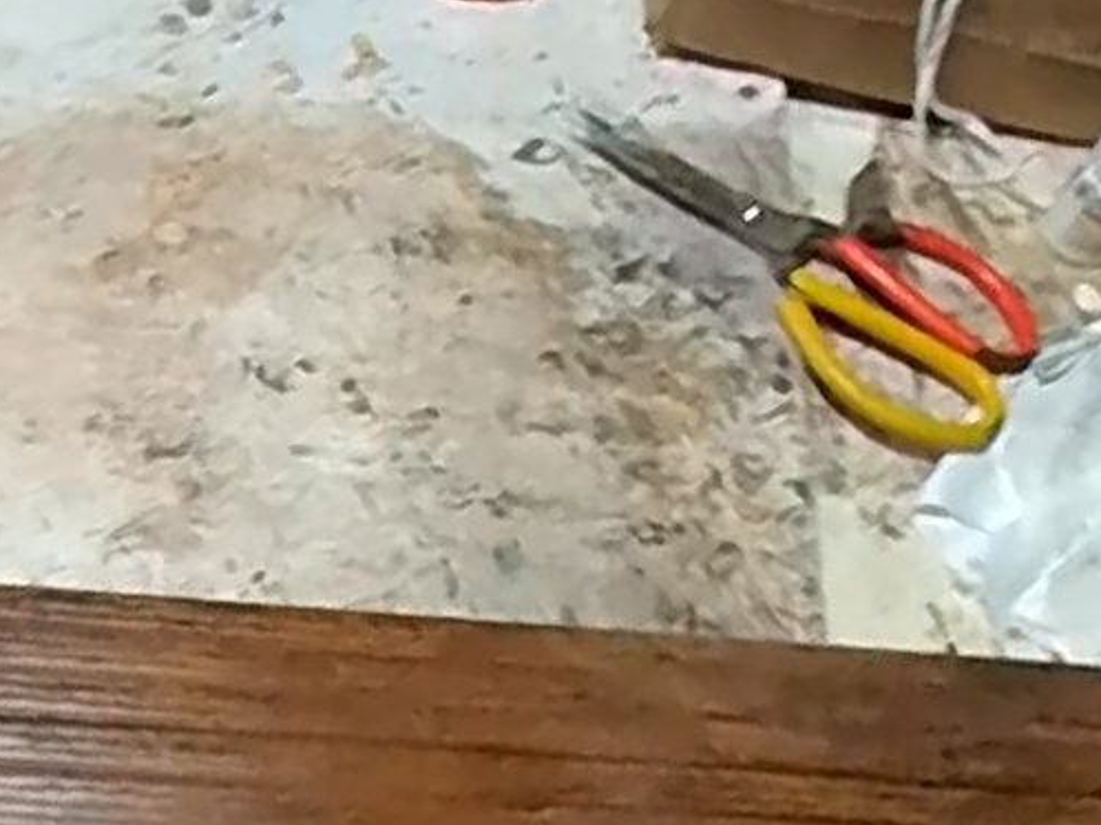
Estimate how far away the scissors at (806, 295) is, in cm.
60.0
